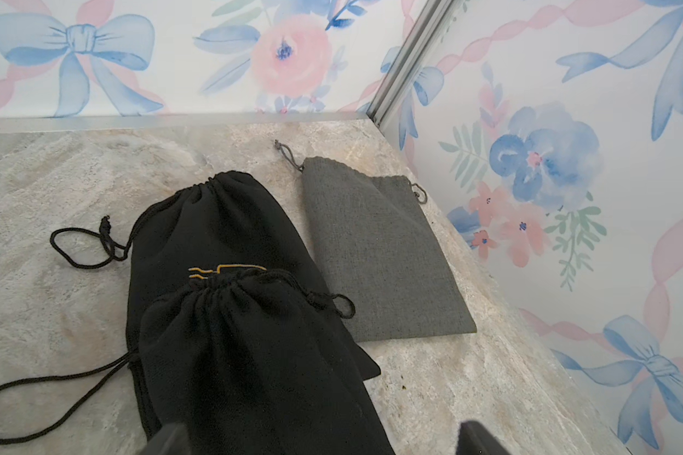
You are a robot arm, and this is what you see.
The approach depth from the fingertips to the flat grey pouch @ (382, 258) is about 32 centimetres.
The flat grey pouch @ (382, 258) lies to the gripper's right.
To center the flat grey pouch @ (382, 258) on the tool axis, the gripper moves 7 centimetres to the right and 15 centimetres down.
